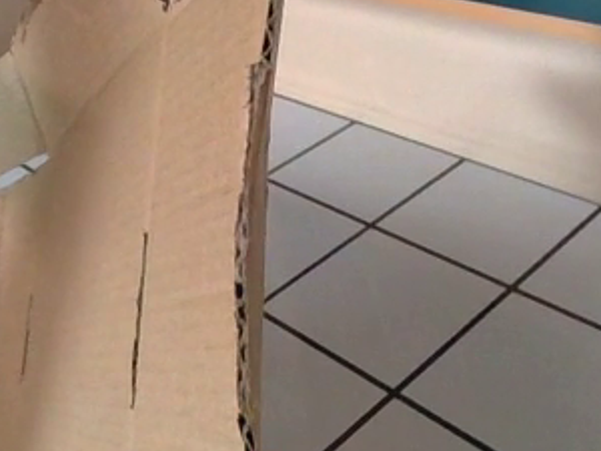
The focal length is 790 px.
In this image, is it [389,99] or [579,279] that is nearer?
[579,279]

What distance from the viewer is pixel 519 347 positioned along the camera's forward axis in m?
0.41

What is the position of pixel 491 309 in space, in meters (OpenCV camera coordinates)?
(0.100, 0.044, 0.429)

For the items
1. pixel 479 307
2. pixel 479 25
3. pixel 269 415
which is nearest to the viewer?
pixel 269 415

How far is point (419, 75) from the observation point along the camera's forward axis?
55.0cm

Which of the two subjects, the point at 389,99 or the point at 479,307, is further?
the point at 389,99

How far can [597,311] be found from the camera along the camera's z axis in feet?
1.38

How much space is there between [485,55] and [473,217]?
102mm

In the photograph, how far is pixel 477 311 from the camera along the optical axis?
0.43 meters

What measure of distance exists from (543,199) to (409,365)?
0.552ft

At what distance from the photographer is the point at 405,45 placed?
546mm

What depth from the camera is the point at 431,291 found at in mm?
445

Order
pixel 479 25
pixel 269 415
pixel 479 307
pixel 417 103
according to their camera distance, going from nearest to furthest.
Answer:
pixel 269 415 → pixel 479 307 → pixel 479 25 → pixel 417 103

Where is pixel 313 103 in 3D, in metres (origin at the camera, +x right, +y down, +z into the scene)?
(0.009, -0.099, 0.643)

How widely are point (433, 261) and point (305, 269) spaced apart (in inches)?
2.93

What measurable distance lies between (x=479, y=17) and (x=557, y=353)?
0.702 feet

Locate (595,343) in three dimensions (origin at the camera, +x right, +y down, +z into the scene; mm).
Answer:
(144, 58, 401)

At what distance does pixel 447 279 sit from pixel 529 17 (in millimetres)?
161

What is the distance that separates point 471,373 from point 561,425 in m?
0.05

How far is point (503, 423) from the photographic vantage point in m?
0.36

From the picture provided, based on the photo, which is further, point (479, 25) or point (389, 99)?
point (389, 99)

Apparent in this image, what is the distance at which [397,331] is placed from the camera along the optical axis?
422mm

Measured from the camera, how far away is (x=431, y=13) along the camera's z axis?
0.52 meters
